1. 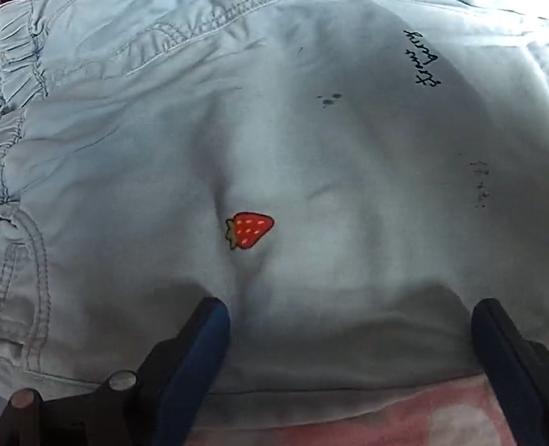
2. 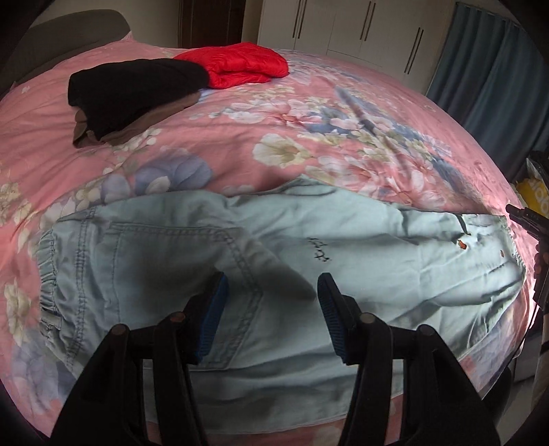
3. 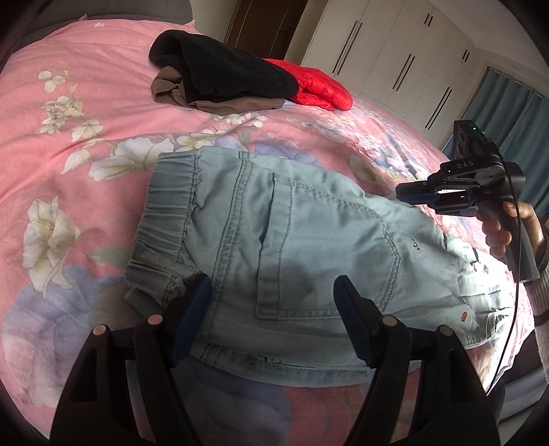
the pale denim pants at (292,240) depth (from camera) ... 136 mm.
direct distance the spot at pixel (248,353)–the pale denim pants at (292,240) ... 75 mm.
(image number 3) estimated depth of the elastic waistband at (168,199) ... 111 mm.
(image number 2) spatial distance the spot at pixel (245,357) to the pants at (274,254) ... 74 mm.
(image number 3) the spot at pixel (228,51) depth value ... 294 mm.
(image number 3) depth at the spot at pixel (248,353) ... 93 mm.
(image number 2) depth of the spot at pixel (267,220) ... 171 mm.
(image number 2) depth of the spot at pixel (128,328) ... 64 mm.
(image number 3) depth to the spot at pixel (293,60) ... 2079 mm.
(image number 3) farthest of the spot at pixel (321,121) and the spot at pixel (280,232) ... The spot at pixel (321,121).
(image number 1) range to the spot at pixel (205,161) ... 150 mm.
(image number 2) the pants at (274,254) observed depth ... 149 mm.
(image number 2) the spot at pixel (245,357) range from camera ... 107 mm.
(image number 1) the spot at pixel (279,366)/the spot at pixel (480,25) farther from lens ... The spot at pixel (480,25).
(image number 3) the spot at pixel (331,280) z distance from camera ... 133 mm.
